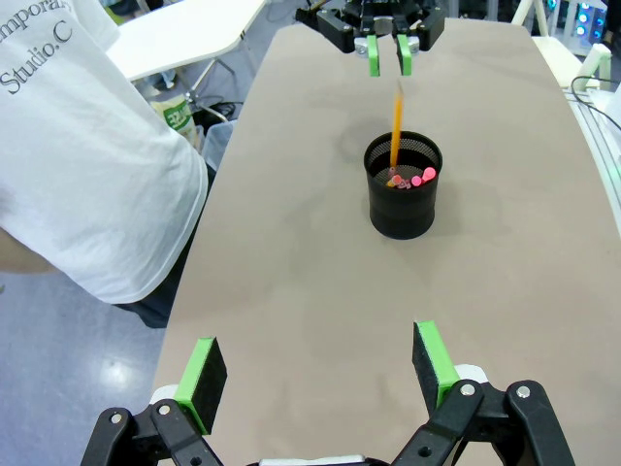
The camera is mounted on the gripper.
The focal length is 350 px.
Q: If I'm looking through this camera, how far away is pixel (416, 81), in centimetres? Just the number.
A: 55.7
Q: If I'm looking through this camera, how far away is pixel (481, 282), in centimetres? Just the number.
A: 36.9
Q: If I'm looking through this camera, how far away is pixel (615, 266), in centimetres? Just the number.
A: 33.0
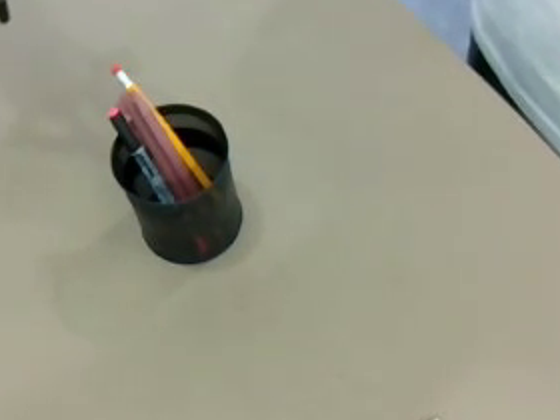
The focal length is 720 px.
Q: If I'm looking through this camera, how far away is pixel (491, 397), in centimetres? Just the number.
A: 49.8
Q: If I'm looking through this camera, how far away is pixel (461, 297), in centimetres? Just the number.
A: 53.6
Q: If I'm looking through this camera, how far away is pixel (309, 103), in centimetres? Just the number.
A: 62.6
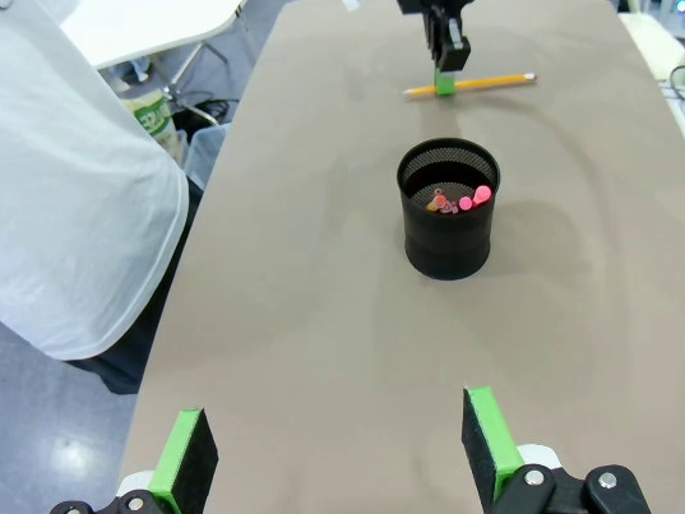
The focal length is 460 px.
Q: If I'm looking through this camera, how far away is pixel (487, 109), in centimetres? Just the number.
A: 53.2
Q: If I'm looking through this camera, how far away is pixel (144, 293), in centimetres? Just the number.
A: 59.1
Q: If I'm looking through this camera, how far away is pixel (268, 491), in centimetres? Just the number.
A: 34.4
